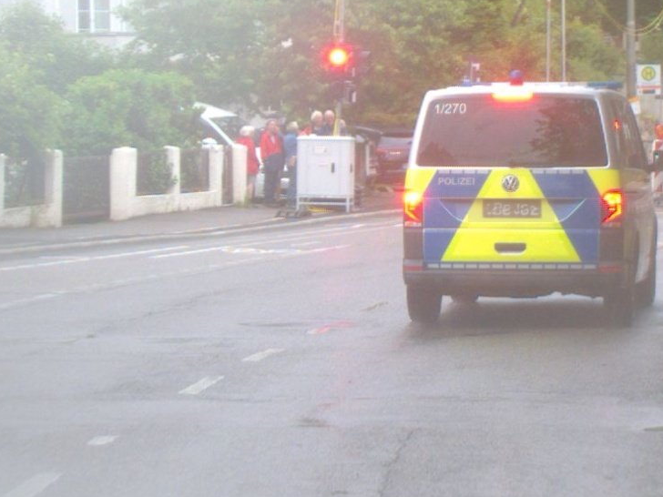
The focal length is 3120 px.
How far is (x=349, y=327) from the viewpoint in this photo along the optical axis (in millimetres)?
24698

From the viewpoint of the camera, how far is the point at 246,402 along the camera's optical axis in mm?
17989

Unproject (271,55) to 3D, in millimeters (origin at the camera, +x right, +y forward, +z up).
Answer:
(-1187, 61894, 3821)

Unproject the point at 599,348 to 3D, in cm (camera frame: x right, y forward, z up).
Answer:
(194, 2270, -72)

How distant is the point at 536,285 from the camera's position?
24.5 meters

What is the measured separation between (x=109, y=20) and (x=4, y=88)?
2555cm

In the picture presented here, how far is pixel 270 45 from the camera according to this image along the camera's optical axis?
6188cm

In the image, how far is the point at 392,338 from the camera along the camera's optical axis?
23810 millimetres

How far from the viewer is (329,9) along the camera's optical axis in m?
61.7

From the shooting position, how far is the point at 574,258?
24500 mm

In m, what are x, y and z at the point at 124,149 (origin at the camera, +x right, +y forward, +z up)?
(-3.38, 50.86, 1.60)

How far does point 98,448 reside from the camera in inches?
602

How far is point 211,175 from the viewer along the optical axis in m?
53.5
